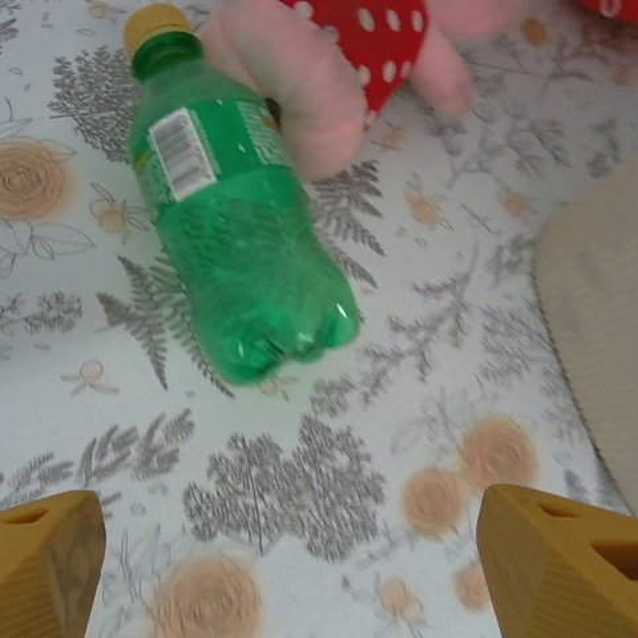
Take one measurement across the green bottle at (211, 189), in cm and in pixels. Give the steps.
Physical size ≈ 5.5 cm
Endpoints: (153, 214), (288, 158)
Size in the image = √((288 − 153)² + (214 − 158)²) = 146 px
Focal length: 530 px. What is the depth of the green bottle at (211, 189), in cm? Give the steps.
Distance = focal length × physical size / size in the image = 530 × 5.5 / 146 = 20.0 cm
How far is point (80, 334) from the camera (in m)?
0.22
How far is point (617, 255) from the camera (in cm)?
22.7
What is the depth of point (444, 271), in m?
0.27
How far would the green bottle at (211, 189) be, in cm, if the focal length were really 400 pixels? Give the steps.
Distance = focal length × physical size / size in the image = 400 × 5.5 / 146 = 15.1 cm
